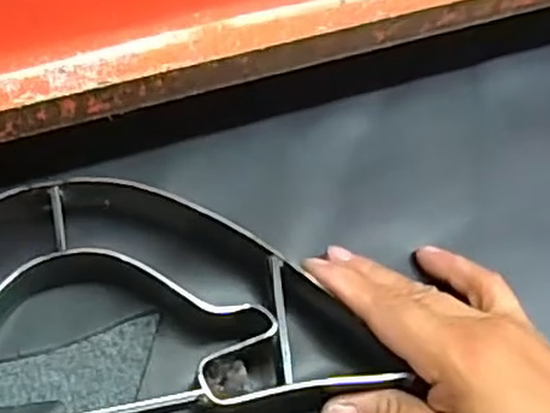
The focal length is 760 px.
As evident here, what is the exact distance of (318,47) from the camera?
38.1 cm

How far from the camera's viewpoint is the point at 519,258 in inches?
16.28

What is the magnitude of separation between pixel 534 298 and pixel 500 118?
0.111 meters

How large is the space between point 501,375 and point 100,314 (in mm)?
176

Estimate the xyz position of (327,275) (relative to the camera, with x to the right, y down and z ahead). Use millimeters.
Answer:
(23, 31, 342)

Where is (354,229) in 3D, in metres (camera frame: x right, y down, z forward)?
(0.040, 0.012, 0.400)

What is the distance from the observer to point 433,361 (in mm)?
316

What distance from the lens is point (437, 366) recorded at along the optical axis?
0.316 metres

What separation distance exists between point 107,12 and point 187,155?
0.102 meters

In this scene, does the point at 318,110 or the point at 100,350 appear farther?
the point at 318,110

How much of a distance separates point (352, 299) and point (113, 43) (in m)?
0.157

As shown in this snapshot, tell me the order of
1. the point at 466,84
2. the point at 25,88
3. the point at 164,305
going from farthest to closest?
the point at 466,84 > the point at 164,305 > the point at 25,88

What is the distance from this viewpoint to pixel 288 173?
41.3 centimetres

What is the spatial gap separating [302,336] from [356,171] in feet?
0.333

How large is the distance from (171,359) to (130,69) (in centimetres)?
13.5

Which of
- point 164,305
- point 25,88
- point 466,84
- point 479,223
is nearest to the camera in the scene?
point 25,88

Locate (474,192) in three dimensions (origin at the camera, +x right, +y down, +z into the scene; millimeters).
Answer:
(106, -7, 427)

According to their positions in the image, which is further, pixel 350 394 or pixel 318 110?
pixel 318 110

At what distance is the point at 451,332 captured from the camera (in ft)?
1.038

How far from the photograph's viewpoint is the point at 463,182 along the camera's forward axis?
1.403 feet

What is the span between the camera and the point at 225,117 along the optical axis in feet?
1.387

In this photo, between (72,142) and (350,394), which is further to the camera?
(72,142)

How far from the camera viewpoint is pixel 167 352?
35.1 cm
